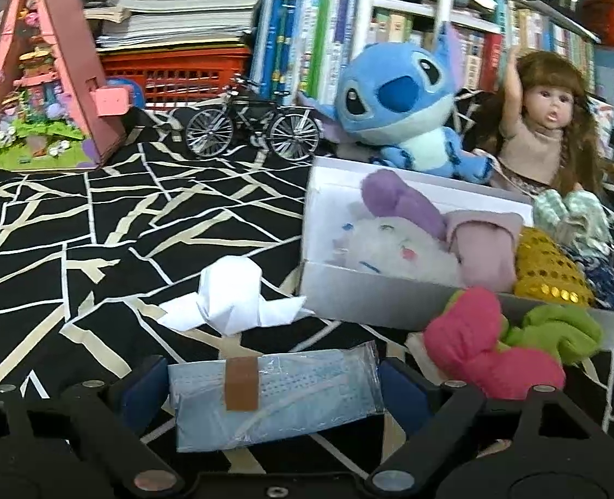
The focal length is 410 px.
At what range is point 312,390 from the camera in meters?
0.136

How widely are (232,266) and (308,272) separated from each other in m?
0.041

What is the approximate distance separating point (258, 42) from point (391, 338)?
17.83 inches

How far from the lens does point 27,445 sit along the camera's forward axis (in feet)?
0.181

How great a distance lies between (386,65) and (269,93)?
183 mm

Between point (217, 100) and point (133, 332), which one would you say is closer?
point (133, 332)

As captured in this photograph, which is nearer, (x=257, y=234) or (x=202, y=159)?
(x=257, y=234)

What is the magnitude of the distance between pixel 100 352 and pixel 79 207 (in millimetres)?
195

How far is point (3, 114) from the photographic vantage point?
37.8 cm

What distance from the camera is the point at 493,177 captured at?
525mm

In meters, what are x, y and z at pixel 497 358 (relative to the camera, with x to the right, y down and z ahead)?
(0.081, 0.045, 0.154)

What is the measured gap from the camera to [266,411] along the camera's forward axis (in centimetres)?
13.0

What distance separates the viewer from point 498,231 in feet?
0.889

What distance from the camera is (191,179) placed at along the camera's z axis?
0.407 metres

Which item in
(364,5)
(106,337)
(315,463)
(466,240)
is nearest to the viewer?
(315,463)

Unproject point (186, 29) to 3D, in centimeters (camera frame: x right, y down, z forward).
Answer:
(-15.2, -29.0, 45.9)

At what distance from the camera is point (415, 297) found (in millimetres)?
221

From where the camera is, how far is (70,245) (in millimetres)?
264

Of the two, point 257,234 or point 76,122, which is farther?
point 76,122

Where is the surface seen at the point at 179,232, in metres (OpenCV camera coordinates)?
(-0.097, -0.014, 0.300)

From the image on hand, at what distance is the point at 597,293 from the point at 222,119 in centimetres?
45.0

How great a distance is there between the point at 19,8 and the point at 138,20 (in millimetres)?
177

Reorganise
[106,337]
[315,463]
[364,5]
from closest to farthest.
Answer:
[315,463], [106,337], [364,5]
